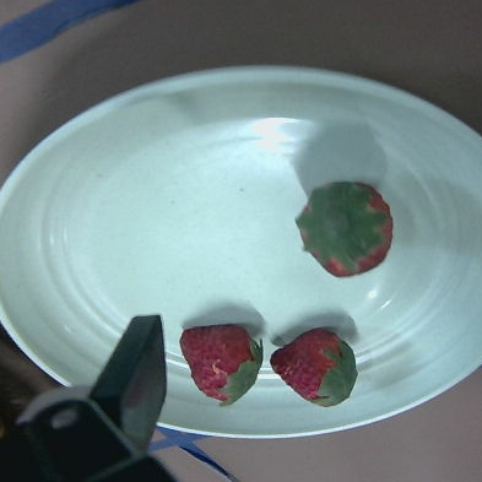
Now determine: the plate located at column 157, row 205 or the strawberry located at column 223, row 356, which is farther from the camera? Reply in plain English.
Depth comparison of the plate located at column 157, row 205 and the strawberry located at column 223, row 356: the farther is the strawberry.
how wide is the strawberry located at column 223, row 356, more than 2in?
No
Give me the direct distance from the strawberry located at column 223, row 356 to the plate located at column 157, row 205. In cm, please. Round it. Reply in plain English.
The actual distance between the strawberry located at column 223, row 356 and the plate located at column 157, row 205 is close to 7cm.
